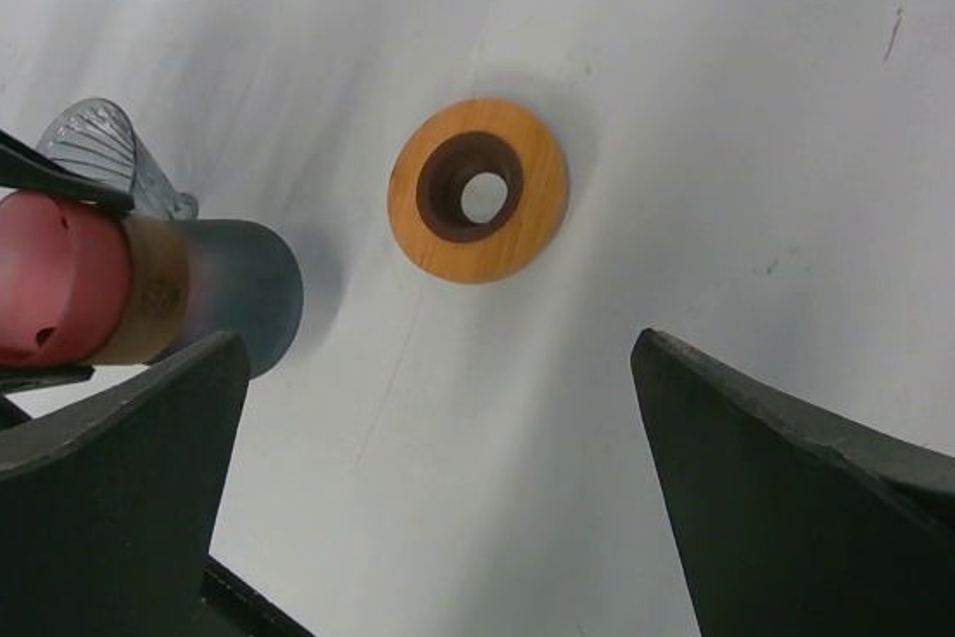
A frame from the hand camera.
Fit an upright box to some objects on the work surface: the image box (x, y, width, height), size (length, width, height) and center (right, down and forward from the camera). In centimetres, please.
wooden ring: [387, 98, 181, 185]; [9.6, 9.6, 2.4]; [0.2, -6.6, 36.1] cm

